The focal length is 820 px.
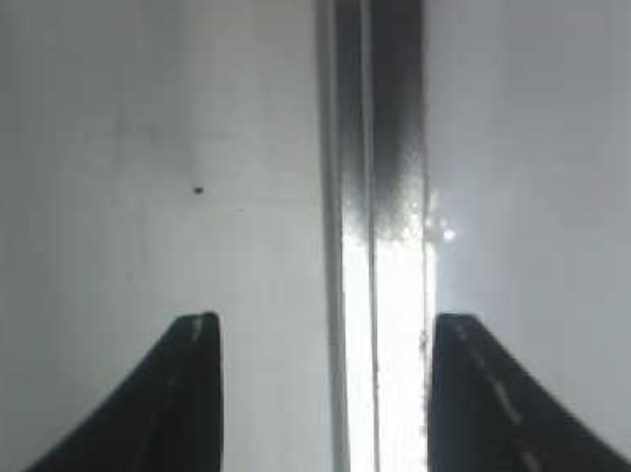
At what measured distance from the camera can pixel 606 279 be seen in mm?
170

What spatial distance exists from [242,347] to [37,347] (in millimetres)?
42

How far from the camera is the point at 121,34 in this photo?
0.489 ft

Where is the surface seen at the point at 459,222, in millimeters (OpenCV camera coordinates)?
(29, -3, 163)

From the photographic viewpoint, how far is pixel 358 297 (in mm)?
168

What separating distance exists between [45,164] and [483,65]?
0.281 ft

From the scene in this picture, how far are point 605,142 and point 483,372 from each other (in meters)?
0.077

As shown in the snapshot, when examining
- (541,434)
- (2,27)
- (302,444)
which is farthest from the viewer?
(302,444)

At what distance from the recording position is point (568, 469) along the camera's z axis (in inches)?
3.18

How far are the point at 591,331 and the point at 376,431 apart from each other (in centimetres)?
4.9

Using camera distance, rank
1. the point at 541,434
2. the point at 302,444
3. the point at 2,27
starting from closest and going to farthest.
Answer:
1. the point at 541,434
2. the point at 2,27
3. the point at 302,444

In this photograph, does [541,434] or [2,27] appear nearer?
[541,434]

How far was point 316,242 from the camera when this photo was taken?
0.547 ft

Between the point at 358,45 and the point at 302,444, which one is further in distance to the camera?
the point at 302,444

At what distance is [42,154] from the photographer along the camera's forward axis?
157 mm

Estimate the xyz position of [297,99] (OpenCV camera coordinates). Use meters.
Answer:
(-0.003, -0.026, 0.155)

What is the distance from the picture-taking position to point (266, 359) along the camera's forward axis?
17.6 cm

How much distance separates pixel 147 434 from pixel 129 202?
3.26 inches

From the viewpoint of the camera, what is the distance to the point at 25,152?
15.7cm

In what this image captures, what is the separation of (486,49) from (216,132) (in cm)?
5.3

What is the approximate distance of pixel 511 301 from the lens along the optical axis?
170 mm

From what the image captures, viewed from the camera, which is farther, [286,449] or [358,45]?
[286,449]

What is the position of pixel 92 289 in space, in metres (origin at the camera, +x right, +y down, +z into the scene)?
(-0.045, 0.011, 0.168)
